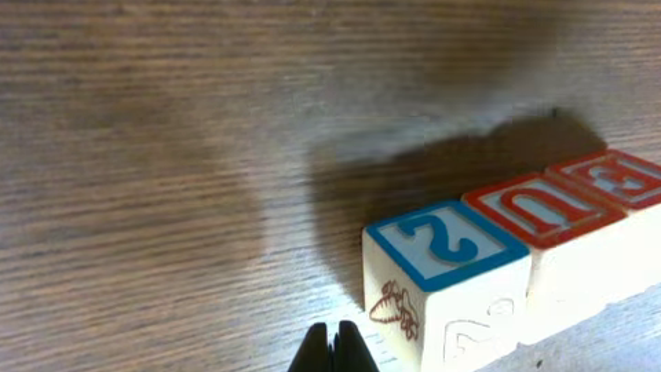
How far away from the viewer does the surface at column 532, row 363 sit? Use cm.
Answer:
17.9 cm
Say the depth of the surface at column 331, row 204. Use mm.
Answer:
109 mm
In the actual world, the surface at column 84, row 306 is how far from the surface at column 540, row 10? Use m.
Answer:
0.127 m
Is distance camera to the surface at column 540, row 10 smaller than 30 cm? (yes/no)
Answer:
yes
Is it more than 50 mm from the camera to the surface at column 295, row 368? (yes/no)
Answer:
yes
